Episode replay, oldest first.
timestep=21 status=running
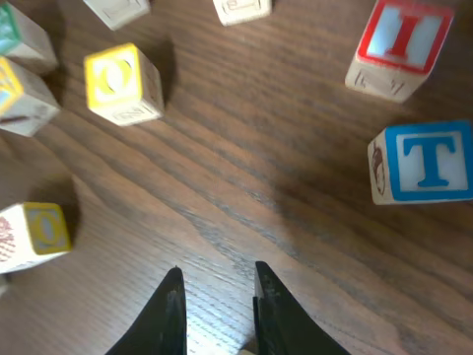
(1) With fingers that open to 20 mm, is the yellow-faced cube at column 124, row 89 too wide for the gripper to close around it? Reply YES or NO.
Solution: YES
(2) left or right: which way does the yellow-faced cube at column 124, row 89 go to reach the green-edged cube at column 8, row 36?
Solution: left
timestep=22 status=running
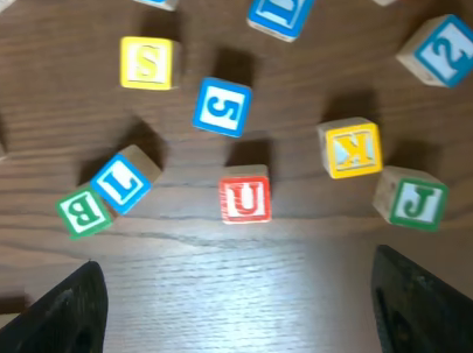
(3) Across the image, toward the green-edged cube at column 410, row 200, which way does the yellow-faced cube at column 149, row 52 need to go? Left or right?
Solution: right
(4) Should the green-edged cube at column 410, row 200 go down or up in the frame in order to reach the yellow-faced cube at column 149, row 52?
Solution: up
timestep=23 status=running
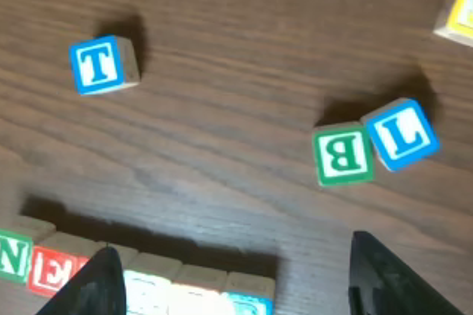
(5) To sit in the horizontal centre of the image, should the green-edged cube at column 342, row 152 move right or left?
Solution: left
